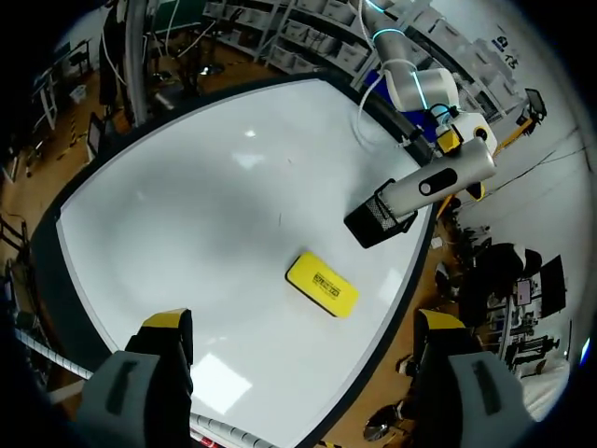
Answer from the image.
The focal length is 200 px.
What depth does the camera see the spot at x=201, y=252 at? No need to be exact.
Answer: 25 centimeters
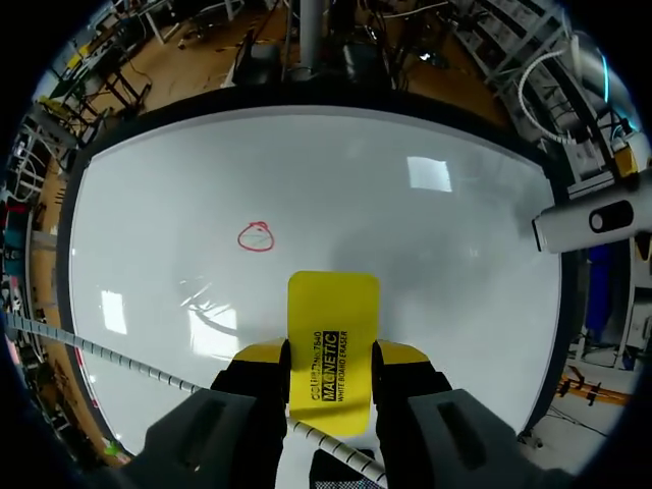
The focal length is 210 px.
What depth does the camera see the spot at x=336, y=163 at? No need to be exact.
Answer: 20 centimeters
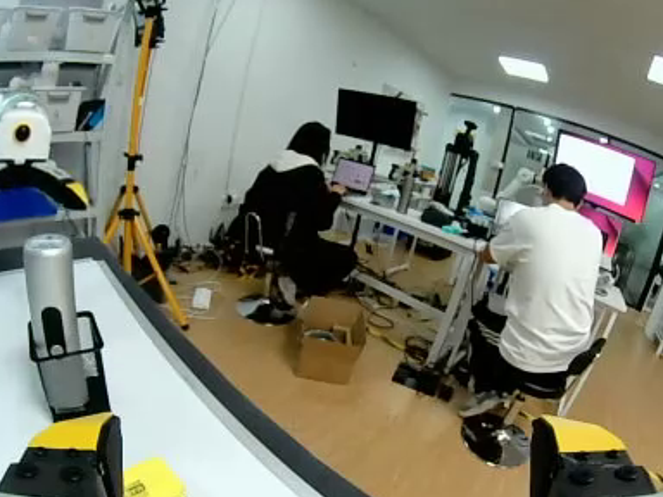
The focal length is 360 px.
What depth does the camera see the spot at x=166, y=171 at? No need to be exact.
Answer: 248 centimeters
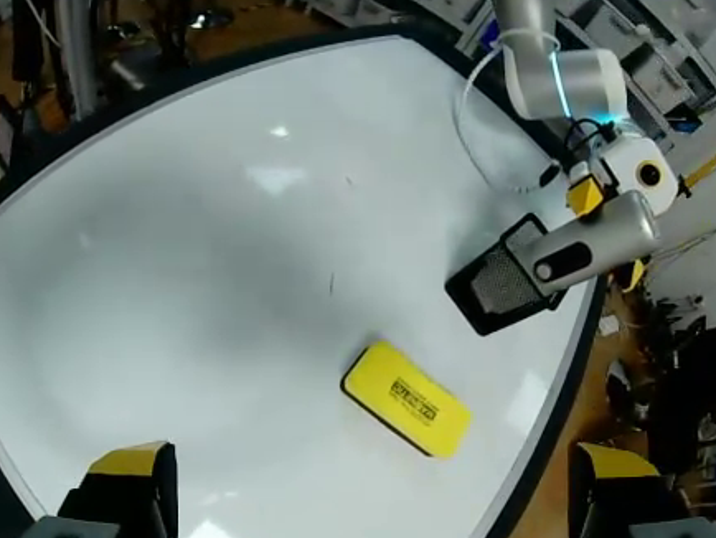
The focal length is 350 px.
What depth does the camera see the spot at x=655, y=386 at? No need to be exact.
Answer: 128 centimeters
